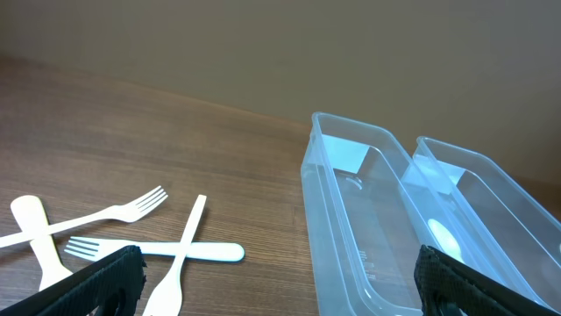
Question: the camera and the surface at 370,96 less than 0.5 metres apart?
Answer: Nope.

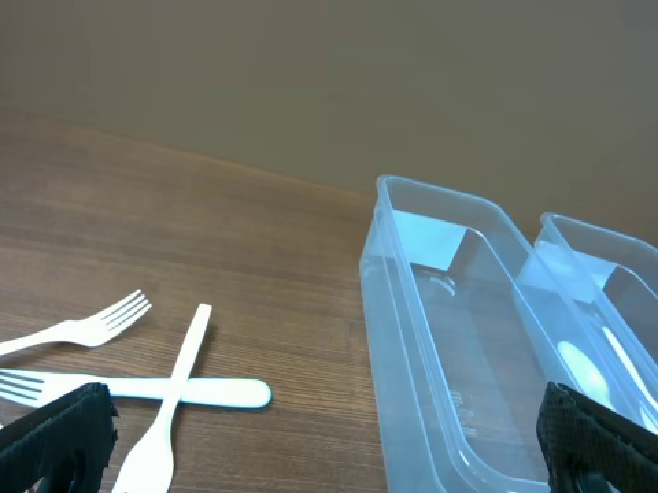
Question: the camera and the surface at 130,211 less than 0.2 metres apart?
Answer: Nope.

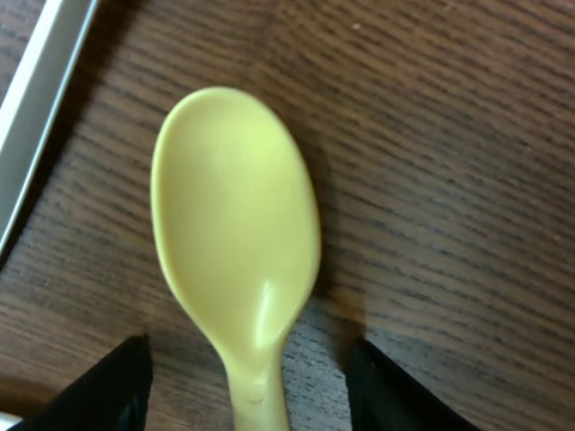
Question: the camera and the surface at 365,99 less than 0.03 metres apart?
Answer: Nope.

